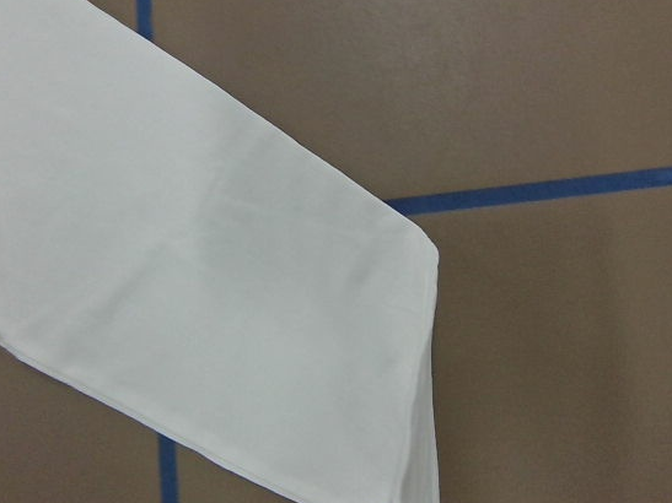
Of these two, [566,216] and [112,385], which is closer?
[566,216]

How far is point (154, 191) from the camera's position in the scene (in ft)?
1.07

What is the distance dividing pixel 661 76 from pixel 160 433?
33.2 centimetres

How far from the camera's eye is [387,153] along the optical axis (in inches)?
12.33

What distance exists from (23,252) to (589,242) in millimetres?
315

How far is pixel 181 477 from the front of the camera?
309 millimetres

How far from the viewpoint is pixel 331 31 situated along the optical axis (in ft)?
1.07

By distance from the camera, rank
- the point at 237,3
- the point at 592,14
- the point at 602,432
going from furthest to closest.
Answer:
the point at 237,3, the point at 592,14, the point at 602,432

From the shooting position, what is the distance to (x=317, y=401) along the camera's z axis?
0.30m

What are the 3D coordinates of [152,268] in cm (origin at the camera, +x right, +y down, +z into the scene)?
(-10.3, 0.9, 32.3)

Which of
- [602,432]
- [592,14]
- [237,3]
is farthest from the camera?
[237,3]

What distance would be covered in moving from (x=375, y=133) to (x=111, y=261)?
167mm

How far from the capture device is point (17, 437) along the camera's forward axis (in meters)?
0.32

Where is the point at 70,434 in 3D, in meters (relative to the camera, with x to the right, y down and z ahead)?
(-0.146, 0.101, 0.318)

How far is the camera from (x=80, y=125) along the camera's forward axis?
338 millimetres

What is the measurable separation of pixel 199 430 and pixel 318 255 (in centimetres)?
11.4

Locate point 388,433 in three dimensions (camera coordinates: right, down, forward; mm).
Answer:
(27, 93, 293)

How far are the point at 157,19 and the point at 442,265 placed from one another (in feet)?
0.73

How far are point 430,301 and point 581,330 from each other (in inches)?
3.07

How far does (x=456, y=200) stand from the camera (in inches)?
12.04

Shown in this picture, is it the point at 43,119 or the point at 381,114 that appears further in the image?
the point at 43,119

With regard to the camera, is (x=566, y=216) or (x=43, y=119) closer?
(x=566, y=216)

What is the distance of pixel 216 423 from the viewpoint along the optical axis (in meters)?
0.31
